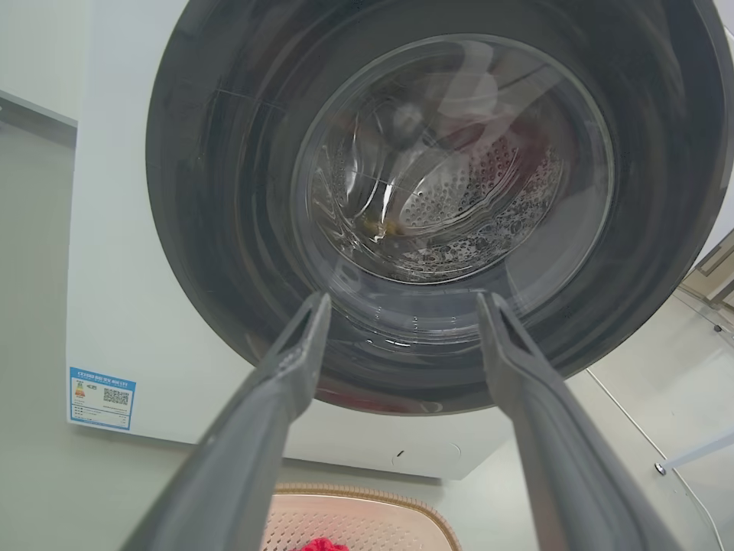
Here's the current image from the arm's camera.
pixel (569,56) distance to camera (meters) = 0.256
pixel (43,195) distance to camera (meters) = 0.826
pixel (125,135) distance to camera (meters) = 0.302
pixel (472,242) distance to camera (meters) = 0.403
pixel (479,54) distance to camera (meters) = 0.268
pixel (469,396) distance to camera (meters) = 0.439
